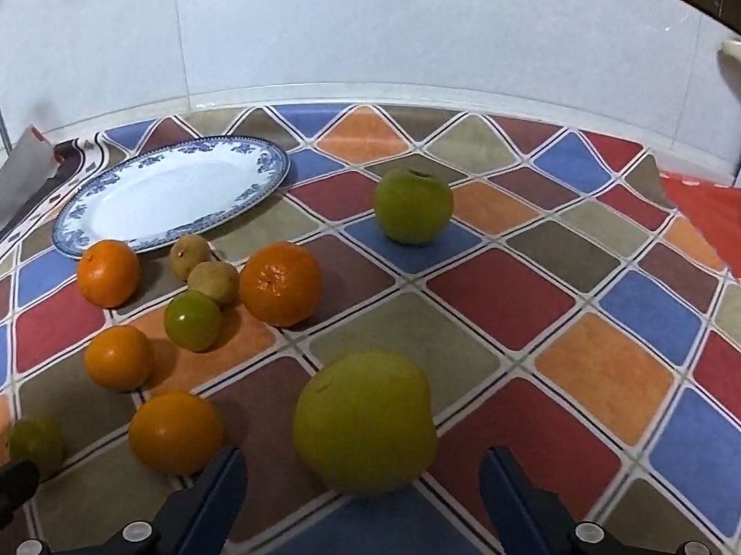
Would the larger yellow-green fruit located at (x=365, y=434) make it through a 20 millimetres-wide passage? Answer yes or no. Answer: No.
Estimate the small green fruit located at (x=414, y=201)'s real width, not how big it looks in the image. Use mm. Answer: 47 millimetres
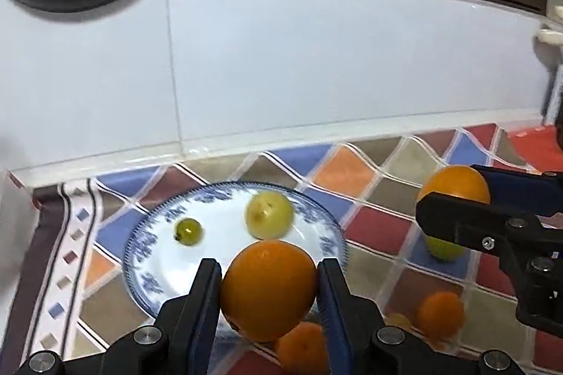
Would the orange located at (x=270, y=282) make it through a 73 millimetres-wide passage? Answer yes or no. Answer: Yes.
